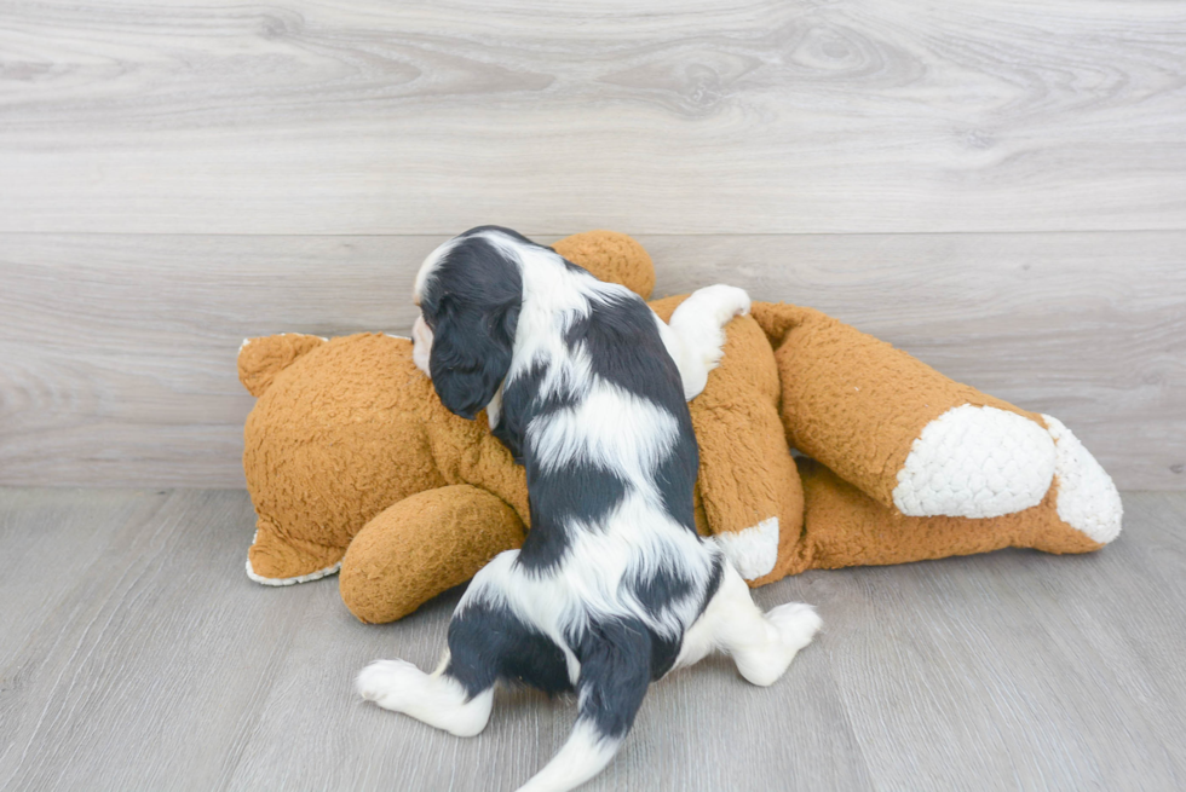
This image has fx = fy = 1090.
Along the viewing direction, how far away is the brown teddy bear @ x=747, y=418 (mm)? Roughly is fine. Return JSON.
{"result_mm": 690}
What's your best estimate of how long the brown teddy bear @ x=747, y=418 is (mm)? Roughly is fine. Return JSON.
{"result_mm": 540}
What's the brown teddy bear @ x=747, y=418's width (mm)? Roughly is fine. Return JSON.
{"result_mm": 234}
